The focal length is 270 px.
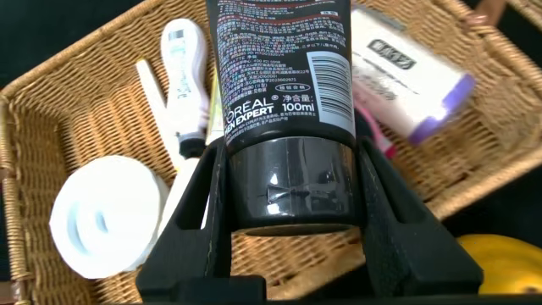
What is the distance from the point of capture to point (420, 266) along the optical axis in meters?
0.07

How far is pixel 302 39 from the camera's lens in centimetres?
10.5

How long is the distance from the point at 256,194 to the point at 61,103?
339 millimetres

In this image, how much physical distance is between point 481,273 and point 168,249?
77mm

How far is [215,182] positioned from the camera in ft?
0.30

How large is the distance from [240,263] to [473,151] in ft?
0.71

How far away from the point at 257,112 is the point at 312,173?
2.8cm

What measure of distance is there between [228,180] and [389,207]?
0.06 meters

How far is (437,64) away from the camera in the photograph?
19.2 centimetres

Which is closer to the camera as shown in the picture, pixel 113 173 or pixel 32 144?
pixel 113 173

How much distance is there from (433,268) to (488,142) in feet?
0.70

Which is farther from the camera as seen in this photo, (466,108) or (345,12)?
(466,108)

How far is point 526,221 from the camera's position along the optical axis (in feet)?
0.68

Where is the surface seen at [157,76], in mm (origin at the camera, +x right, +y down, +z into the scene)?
(-126, -87, 319)

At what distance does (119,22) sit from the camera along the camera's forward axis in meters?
0.28

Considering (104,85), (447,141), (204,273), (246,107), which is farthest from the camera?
(104,85)

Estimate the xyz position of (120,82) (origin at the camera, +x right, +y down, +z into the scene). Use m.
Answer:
(-0.176, -0.084, 0.331)

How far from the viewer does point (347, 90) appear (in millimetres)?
107

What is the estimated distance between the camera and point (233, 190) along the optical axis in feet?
0.32

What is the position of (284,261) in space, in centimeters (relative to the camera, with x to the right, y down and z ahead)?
(1.6, 9.2, 23.0)

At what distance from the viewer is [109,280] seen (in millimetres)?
260

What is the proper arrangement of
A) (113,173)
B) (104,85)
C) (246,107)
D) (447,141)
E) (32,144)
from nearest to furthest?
1. (246,107)
2. (447,141)
3. (113,173)
4. (32,144)
5. (104,85)
